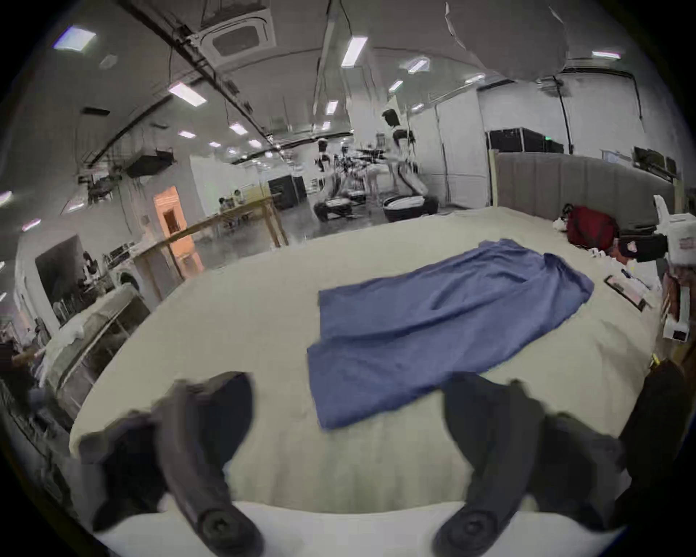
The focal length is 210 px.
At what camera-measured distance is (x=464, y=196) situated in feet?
8.87

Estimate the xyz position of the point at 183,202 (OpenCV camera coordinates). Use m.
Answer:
(-5.392, -2.498, 5.029)

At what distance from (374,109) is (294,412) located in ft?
21.58

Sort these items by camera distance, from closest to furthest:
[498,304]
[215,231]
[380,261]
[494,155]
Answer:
[498,304] < [380,261] < [494,155] < [215,231]

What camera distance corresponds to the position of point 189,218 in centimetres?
529.1

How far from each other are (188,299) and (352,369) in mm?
811

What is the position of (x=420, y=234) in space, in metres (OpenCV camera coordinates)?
(0.295, -0.184, 0.802)

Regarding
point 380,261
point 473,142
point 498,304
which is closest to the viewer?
point 498,304

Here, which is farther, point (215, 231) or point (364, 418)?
point (215, 231)

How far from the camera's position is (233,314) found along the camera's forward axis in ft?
1.73

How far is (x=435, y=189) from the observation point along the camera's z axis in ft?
11.24

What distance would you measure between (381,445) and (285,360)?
220 millimetres

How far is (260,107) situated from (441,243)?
30.122 ft

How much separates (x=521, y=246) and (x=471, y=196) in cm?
266.9

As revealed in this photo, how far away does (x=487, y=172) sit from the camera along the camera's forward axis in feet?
6.69

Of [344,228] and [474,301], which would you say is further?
[344,228]

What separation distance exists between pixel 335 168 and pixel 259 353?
12.199 ft

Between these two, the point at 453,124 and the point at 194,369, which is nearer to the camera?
the point at 194,369

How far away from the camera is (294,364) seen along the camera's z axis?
0.33 meters

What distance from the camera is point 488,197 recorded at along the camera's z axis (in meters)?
2.22

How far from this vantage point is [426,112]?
8.713 ft

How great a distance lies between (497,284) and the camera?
15.38 inches

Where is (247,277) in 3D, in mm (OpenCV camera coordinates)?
(-406, -8, 767)
